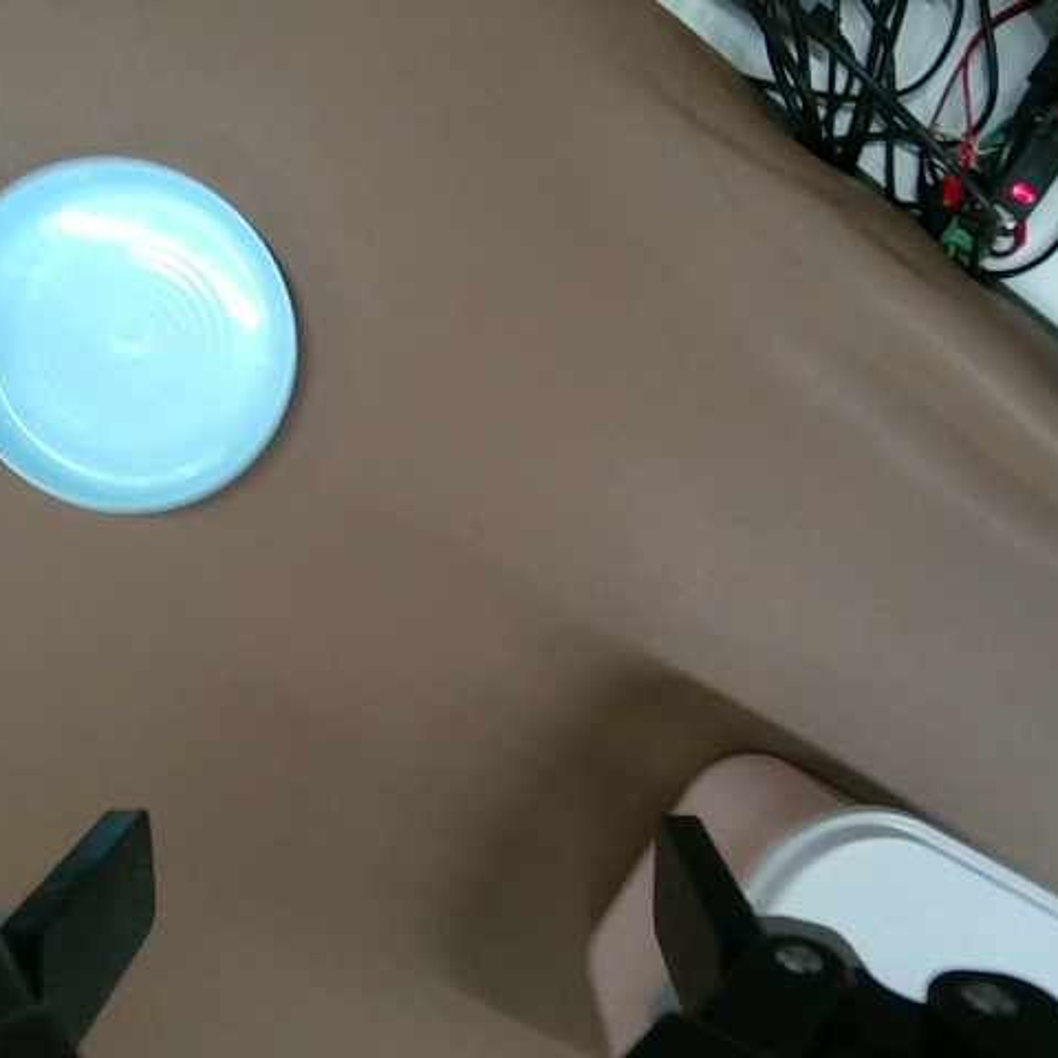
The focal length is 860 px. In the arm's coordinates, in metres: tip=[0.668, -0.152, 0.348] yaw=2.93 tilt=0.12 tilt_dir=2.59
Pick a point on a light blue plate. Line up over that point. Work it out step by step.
Light blue plate: pixel (120, 340)
Spot straight below the gripper: (372, 569)
Gap right in the picture ~ -0.136 m
Gap up in the picture ~ 0.134 m
Picture right, in the arm's axes = (cos(yaw), sin(yaw)) = (cos(2.93), sin(2.93)) = (-0.978, 0.210)
Picture up, in the arm's axes = (-sin(yaw), cos(yaw)) = (-0.210, -0.978)
Move = gap right * picture right + gap up * picture up = -0.136 * (-0.978, 0.210) + 0.134 * (-0.210, -0.978) = (0.105, -0.160) m
New position = tip + move = (0.668, -0.152) + (0.105, -0.160) = (0.773, -0.312) m
Distance to move = sqrt(0.105**2 + (-0.160)**2) = 0.191 m
Already lined up (within 0.02 m)? 0.191 >= 0.02, so no
